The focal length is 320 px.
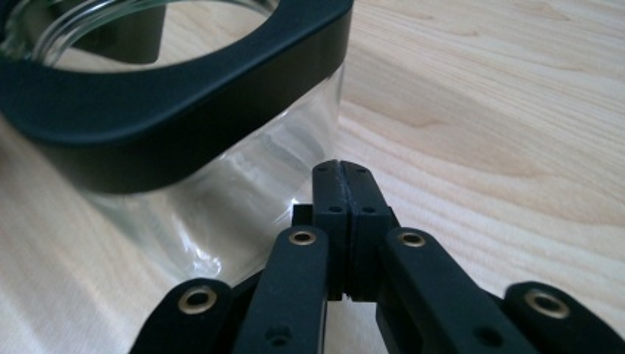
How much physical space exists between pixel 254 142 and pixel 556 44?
0.691ft

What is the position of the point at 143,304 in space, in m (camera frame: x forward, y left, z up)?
(0.109, 0.058, -0.044)

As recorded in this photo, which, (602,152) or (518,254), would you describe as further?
(602,152)

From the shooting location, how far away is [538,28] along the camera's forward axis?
22.2 centimetres

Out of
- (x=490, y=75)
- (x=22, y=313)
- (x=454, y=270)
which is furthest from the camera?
(x=490, y=75)

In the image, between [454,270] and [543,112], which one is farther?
[543,112]

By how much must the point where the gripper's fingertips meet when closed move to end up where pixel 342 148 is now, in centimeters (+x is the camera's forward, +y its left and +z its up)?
(4.1, -0.6, 2.0)

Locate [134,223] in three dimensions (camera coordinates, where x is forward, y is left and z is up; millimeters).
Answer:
(128, 71, -19)

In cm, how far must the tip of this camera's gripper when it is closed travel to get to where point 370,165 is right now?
4.1

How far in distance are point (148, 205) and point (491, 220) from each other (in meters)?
0.142

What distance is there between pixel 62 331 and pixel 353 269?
0.099m

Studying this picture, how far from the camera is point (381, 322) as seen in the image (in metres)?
0.076

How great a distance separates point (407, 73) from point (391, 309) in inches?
6.05

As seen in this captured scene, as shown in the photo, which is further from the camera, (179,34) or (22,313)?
(179,34)

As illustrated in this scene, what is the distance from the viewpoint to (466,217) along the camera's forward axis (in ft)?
0.432

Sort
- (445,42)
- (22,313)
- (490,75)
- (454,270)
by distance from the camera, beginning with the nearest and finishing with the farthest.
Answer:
(454,270) < (22,313) < (490,75) < (445,42)

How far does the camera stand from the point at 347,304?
0.362 feet

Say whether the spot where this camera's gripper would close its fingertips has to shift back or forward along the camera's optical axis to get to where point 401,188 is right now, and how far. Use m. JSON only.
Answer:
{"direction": "forward", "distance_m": 0.027}

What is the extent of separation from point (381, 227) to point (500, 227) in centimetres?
7.9

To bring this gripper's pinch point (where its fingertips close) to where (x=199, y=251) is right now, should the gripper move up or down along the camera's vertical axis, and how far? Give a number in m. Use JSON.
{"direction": "down", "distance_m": 0.022}

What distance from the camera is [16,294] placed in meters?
0.111

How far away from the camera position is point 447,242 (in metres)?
0.125

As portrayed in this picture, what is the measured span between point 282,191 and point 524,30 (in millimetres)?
211

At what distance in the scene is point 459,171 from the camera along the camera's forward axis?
0.146m

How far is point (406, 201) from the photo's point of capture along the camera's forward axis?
136mm

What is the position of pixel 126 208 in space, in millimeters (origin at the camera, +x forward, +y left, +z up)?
(132, 77, -13)

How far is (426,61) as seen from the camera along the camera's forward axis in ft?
0.645
